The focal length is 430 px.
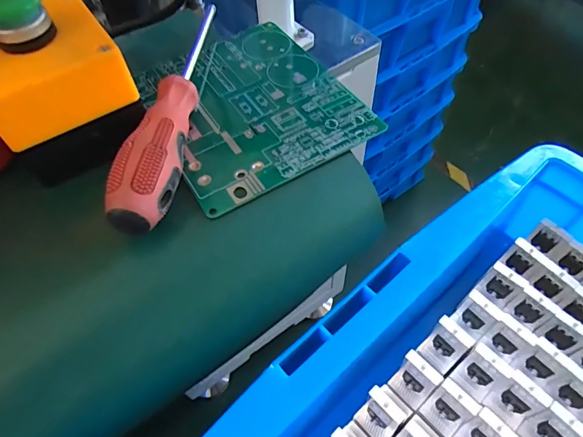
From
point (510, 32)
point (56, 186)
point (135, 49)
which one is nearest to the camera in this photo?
point (56, 186)

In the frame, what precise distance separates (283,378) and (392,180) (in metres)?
1.005

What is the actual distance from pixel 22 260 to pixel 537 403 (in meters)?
0.314

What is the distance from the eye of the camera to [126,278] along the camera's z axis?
0.726 ft

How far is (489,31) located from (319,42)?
5.061ft

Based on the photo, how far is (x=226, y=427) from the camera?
0.229 meters

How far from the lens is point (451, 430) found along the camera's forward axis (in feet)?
0.934

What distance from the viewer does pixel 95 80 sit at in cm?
21.6

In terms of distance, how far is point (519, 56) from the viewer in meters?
1.687

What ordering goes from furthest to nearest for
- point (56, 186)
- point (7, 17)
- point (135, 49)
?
point (135, 49) > point (56, 186) > point (7, 17)

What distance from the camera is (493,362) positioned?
0.912 feet

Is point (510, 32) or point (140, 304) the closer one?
point (140, 304)

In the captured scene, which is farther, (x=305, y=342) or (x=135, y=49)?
(x=135, y=49)

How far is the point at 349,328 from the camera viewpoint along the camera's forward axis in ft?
0.845

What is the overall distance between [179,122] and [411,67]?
747 mm

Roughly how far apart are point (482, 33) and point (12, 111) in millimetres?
1892

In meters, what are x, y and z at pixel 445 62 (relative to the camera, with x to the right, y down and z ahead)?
(0.344, -0.350, 0.961)

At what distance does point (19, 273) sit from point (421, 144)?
3.591 ft

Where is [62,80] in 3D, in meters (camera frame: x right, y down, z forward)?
(-0.110, -0.066, 0.207)

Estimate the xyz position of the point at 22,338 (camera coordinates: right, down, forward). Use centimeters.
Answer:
(-13.3, 5.9, 21.2)

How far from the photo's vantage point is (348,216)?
255 millimetres

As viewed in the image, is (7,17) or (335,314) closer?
(7,17)

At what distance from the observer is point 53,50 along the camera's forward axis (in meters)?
0.213
